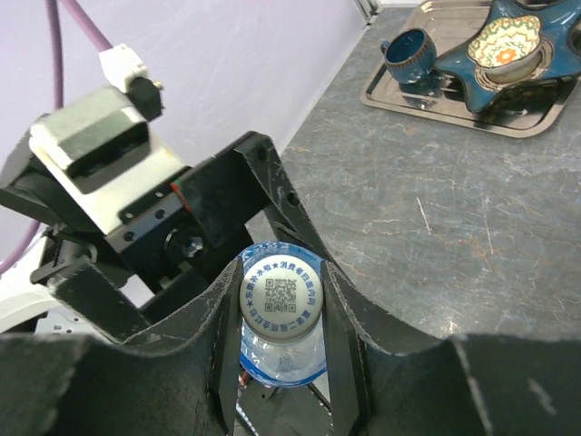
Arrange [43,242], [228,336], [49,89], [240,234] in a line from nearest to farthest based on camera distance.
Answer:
[228,336], [240,234], [43,242], [49,89]

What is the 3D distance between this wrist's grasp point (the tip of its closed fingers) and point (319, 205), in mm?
539

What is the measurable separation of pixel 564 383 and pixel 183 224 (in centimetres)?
20.6

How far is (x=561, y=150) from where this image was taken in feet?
1.53

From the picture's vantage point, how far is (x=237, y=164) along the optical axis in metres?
0.21

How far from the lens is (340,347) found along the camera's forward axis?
9.6 centimetres

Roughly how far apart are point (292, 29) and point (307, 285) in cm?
77.7

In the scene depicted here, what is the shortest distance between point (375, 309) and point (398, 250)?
0.48 meters

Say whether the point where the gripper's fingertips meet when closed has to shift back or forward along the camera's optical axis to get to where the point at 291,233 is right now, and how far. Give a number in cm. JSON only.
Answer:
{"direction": "forward", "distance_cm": 6.9}

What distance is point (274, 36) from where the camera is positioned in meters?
0.76

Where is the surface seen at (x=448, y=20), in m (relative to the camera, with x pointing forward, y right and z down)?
(0.667, 0.304, -0.376)

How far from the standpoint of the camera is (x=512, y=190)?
0.48 m

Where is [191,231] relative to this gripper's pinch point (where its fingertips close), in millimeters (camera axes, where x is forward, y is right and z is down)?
(71, -59, -13)

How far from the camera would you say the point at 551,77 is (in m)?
0.49

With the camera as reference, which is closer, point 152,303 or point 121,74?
point 121,74

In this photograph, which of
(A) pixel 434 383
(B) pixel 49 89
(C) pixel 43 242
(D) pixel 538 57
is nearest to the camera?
(A) pixel 434 383

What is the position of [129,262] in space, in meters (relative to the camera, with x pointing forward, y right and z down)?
(0.200, -0.090, 0.025)

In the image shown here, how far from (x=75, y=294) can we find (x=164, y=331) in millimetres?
113

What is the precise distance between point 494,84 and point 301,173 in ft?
1.22

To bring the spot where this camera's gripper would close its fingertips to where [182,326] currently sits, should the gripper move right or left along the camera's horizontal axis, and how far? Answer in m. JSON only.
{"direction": "left", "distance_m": 0.023}

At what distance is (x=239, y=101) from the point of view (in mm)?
771

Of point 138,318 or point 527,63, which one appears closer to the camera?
point 138,318

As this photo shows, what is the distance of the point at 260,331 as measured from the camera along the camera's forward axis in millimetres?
128

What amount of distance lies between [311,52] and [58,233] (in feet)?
2.40

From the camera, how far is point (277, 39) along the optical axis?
2.509 ft

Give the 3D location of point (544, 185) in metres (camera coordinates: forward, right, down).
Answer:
(0.464, 0.337, -0.043)

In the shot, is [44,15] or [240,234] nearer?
[240,234]
